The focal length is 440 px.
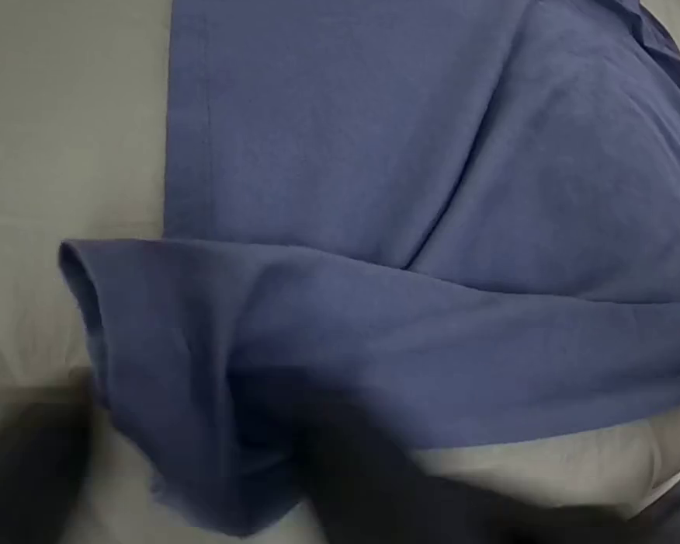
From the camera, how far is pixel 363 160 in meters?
0.218

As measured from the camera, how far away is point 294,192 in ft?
0.647

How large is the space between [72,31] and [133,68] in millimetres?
53

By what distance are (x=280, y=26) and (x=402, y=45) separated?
8.3 cm

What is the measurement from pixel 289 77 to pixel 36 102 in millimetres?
138

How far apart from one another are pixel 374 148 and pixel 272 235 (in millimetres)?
76

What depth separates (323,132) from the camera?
217mm

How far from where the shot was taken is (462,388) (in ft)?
0.625

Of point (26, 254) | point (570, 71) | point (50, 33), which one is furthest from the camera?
point (570, 71)

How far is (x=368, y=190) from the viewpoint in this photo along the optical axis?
0.694 ft

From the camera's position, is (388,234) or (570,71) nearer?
(388,234)

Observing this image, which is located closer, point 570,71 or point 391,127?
point 391,127

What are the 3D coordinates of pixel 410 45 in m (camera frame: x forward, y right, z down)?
(0.270, 0.055, -0.145)

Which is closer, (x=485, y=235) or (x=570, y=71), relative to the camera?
(x=485, y=235)

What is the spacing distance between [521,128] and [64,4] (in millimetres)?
301

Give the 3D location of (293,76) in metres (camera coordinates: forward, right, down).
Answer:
(0.228, -0.022, -0.107)

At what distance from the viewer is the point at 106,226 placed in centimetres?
16.0

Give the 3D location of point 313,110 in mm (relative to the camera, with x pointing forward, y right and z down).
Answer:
(221, -11, -83)

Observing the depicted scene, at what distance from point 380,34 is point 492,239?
0.151 metres

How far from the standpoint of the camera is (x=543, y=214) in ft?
0.799

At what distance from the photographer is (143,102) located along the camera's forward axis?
188mm

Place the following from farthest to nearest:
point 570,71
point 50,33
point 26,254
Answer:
point 570,71 > point 50,33 > point 26,254

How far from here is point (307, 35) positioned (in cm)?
24.5
